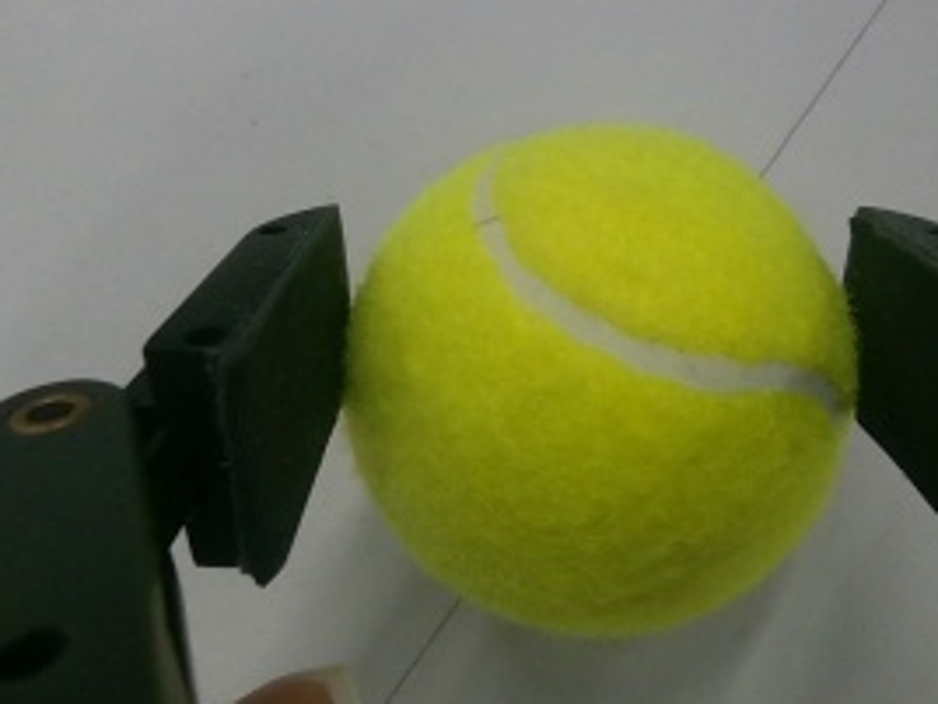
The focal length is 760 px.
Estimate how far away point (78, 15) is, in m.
0.16
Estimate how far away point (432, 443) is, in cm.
7.1
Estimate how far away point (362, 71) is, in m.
0.16
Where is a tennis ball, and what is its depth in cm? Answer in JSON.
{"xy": [600, 387], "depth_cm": 6.4}
